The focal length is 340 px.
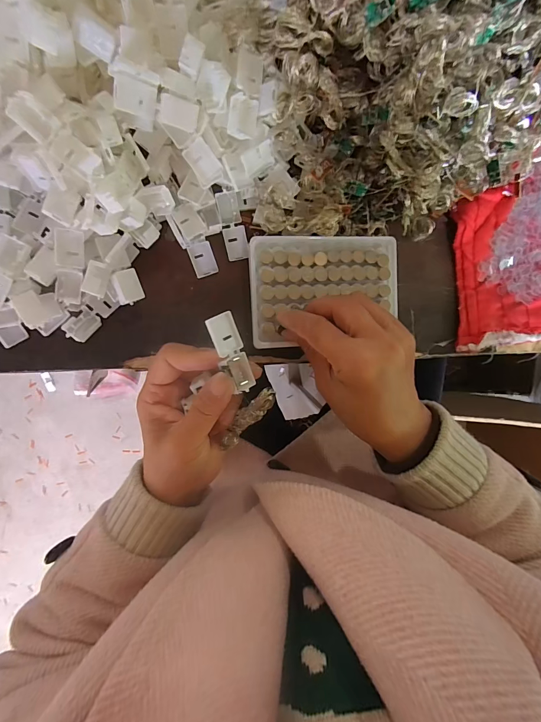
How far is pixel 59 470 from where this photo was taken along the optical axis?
96.8 centimetres

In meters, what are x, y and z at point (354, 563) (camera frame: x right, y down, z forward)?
(0.045, 0.109, 0.183)

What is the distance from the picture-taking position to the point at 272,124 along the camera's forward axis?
25.7 cm

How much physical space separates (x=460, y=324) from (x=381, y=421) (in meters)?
0.156

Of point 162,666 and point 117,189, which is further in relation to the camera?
point 117,189

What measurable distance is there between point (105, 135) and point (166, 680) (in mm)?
325

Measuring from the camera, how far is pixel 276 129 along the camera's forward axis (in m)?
0.259

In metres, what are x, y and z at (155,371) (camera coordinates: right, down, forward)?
(-0.082, 0.007, 0.241)

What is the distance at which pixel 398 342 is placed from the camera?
23.4 cm

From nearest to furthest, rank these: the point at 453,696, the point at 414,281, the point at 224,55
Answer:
the point at 453,696
the point at 224,55
the point at 414,281

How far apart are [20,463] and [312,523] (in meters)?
1.062

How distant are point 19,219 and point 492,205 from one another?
1.353 ft

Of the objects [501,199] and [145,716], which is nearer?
[145,716]

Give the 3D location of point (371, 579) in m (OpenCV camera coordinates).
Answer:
(0.052, 0.113, 0.175)

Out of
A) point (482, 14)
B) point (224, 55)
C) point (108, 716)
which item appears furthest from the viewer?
point (224, 55)

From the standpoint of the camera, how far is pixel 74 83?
25.0 cm

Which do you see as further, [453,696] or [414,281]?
[414,281]

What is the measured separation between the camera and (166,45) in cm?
23.1

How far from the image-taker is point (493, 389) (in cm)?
83.9

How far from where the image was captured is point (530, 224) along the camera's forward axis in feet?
1.082

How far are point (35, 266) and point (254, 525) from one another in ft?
0.822

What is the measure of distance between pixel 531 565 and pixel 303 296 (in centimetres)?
27.5

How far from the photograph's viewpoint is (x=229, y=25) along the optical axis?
23.0cm
